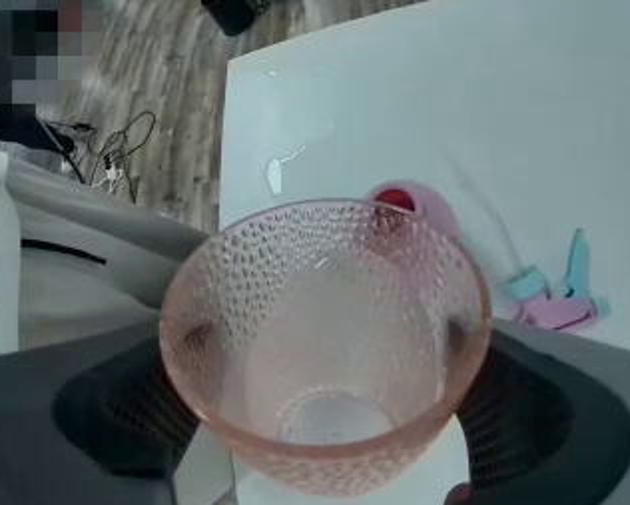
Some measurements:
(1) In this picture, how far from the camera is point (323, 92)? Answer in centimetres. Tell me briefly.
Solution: Point (323, 92) is at a depth of 32.9 cm.
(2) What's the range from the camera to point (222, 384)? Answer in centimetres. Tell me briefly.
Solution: The distance between the lens and point (222, 384) is 9.9 cm.
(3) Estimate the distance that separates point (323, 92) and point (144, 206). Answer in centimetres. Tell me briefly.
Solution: Point (323, 92) and point (144, 206) sit about 153.1 cm from each other.
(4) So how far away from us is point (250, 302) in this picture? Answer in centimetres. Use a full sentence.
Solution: From the look of it, point (250, 302) is 10.3 cm from the camera.
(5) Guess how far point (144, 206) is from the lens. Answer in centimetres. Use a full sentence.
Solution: From the viewpoint of this photo, point (144, 206) is 153.7 cm away.
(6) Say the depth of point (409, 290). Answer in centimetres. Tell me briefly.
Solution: In camera coordinates, point (409, 290) has a depth of 9.6 cm.
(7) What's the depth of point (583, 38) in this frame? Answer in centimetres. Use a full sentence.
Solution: From where the picture was taken, point (583, 38) is about 22.1 cm away.
